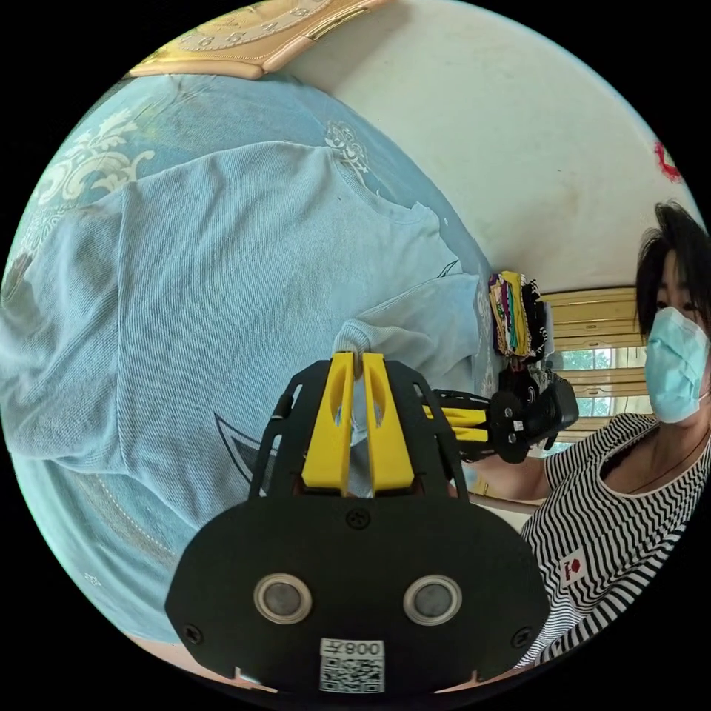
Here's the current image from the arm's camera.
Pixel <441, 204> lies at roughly 56.5cm from the camera.
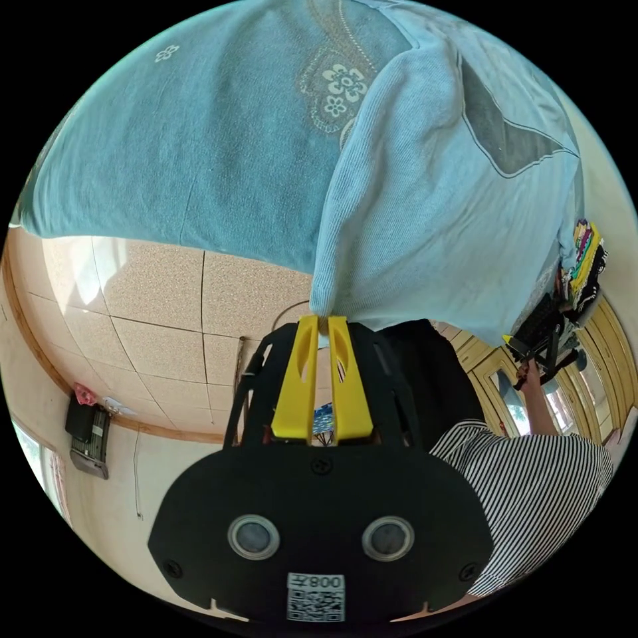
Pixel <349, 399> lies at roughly 7.3cm from the camera.
